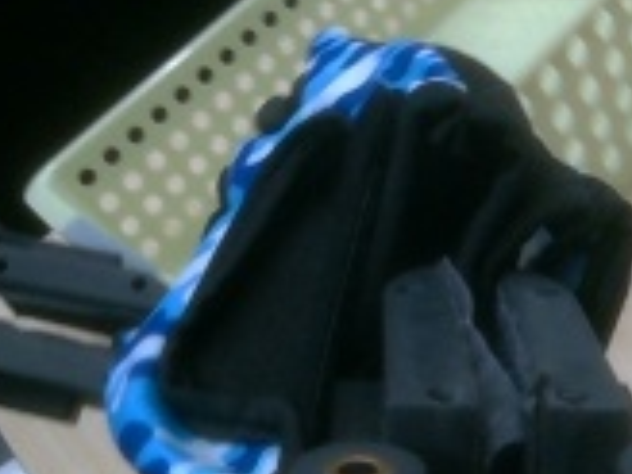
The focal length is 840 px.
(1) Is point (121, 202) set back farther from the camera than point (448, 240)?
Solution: yes
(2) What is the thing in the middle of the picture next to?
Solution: It is next to a pale basket with holes in it.
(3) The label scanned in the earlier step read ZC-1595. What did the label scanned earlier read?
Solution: The label read ZC-1595.
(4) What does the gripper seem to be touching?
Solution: A black and blue fabric item
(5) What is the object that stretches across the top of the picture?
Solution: It is a pale cream-green basket with rows of round holes.
